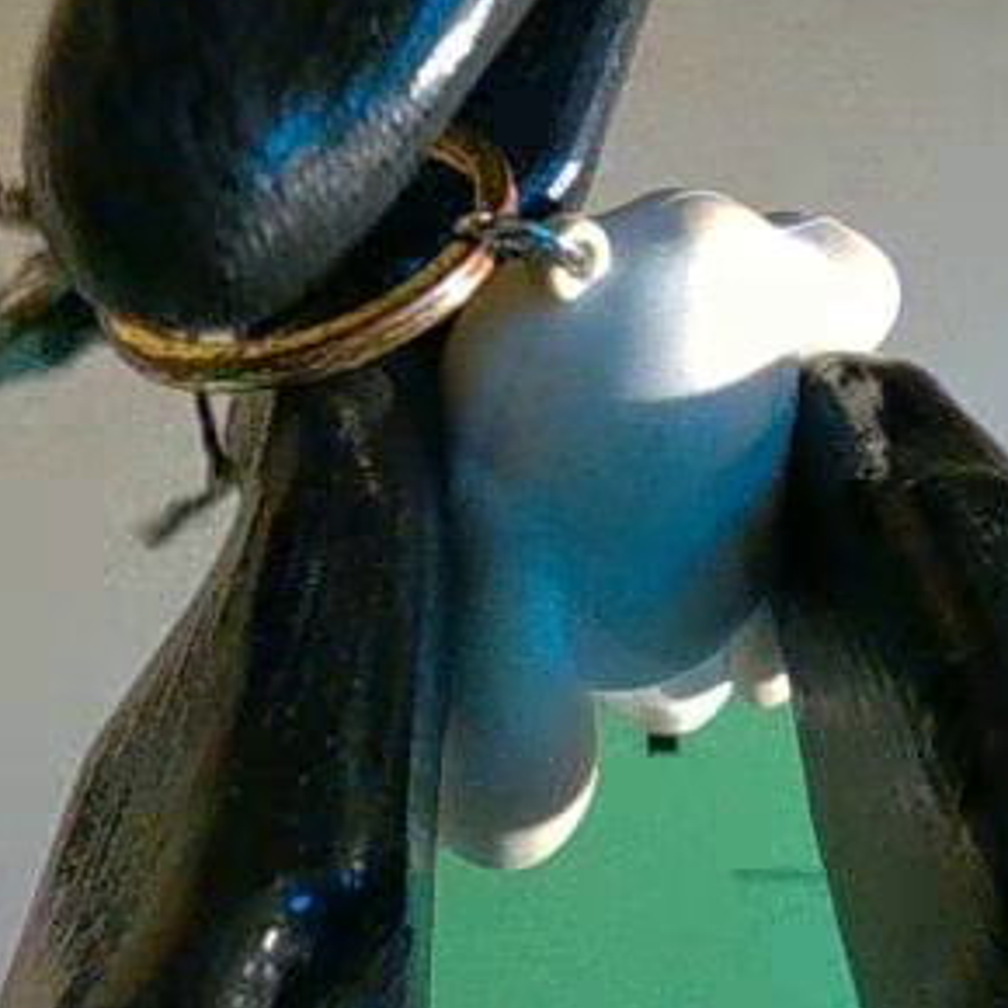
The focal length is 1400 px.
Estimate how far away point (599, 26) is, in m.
0.117
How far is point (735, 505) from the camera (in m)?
0.086
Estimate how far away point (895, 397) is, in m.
0.087
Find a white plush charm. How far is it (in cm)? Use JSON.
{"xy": [620, 391], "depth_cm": 8.4}
